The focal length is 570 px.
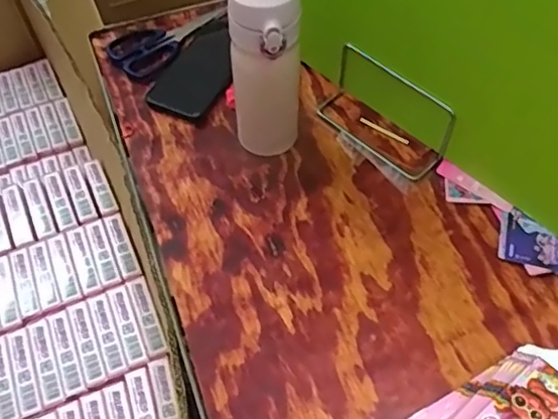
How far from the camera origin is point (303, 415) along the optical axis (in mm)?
482

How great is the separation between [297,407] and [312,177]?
0.798ft

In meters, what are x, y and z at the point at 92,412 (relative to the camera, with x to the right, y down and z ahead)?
(-0.175, 0.190, 0.536)

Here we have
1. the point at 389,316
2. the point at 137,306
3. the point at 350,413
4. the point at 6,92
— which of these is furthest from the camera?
the point at 6,92

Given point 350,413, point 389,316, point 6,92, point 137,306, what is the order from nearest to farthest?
1. point 350,413
2. point 389,316
3. point 137,306
4. point 6,92

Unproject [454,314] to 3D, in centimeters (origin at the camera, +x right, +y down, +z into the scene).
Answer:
(16.3, 9.7, 52.8)

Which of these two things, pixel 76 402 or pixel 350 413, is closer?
pixel 350 413

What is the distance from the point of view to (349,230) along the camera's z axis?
1.911 feet

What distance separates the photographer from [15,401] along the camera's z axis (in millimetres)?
541

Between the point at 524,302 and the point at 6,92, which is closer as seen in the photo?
the point at 524,302

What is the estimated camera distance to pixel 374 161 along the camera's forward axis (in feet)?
2.060

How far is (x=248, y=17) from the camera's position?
0.500 meters

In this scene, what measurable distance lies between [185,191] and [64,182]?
0.564 ft

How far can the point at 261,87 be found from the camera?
56.2cm

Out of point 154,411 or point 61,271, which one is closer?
point 154,411

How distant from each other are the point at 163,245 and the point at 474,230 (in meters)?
0.316

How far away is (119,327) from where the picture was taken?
0.580m

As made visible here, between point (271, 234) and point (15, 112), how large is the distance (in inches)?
18.71

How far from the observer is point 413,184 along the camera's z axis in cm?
61.2

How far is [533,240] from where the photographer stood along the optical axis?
565 mm

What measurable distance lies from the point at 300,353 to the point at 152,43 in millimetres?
435

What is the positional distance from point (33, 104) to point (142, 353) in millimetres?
459

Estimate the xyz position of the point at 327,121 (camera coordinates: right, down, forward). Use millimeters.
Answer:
(56, -102, 659)
